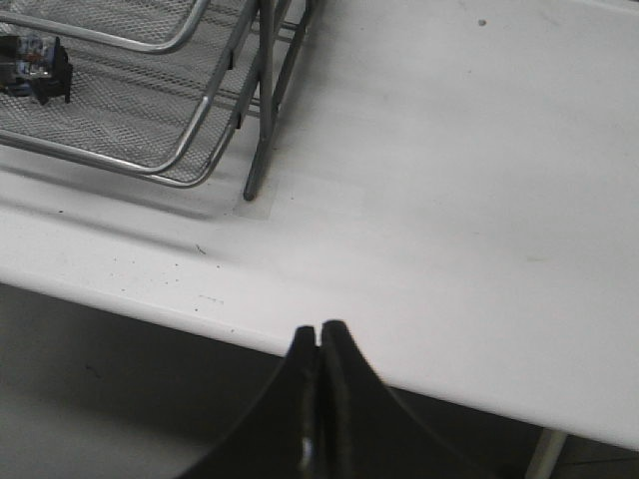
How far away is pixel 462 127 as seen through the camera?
1.531 feet

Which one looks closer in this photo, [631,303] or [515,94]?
[631,303]

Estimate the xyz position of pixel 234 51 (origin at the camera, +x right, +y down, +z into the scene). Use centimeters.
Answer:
(-5.3, -11.3, 31.5)

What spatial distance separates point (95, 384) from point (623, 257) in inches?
39.31

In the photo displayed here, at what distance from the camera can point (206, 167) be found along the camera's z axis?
14.28 inches

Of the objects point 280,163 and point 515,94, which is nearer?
point 280,163

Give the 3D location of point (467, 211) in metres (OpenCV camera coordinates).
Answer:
(0.131, -0.015, 0.425)

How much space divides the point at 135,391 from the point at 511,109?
2.998 feet

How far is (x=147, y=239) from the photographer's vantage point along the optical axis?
1.293ft

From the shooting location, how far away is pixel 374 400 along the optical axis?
0.258 ft

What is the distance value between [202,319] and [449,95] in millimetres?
315

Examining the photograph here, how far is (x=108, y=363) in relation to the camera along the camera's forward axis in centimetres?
105.8

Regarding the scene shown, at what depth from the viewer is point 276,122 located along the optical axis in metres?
0.440

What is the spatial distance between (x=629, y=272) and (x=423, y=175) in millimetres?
185

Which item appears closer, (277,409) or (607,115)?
(277,409)

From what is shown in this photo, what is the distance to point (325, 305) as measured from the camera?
379 mm

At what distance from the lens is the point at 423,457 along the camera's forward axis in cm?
6.2
